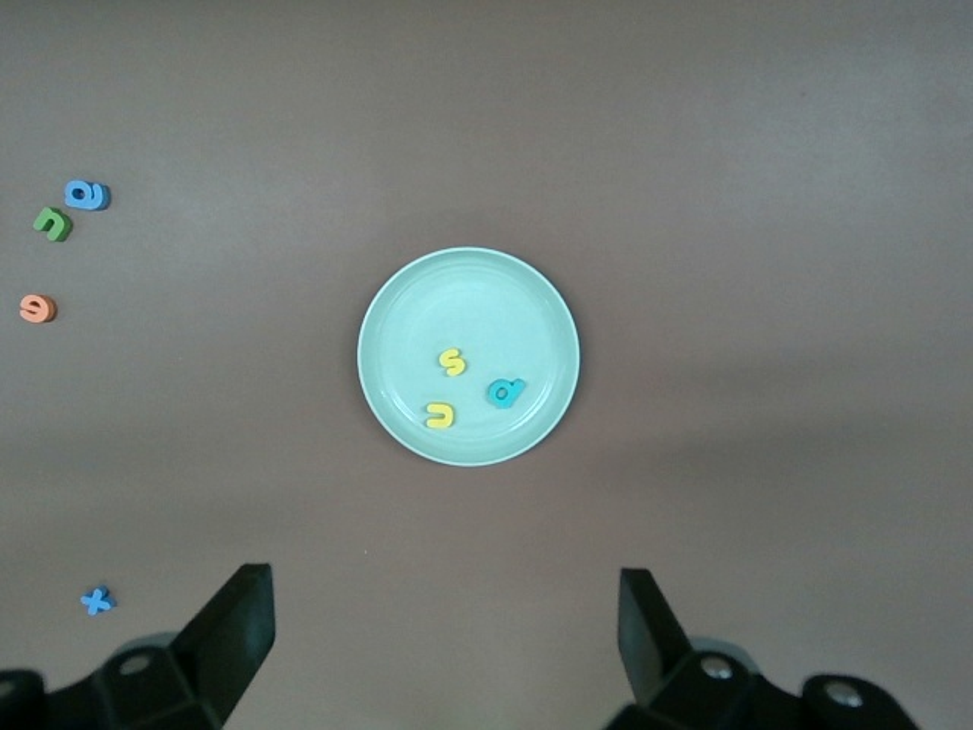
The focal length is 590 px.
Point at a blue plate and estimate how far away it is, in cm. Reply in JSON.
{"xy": [478, 303], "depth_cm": 53.8}
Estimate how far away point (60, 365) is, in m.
0.554
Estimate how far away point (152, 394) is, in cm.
55.9
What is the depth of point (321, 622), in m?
0.601
